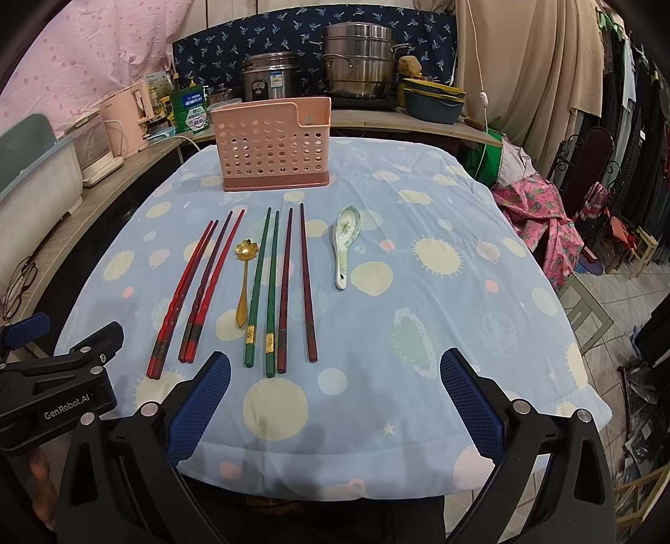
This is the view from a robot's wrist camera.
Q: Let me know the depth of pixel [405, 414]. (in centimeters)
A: 18.0 cm
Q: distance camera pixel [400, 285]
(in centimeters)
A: 26.8 cm
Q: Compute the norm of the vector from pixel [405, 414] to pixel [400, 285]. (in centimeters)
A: 13.4 cm
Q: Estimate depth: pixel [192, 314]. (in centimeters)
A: 23.4 cm
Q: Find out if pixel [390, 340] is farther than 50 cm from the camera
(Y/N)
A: N
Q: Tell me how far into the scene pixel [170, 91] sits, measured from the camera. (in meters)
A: 0.853 m
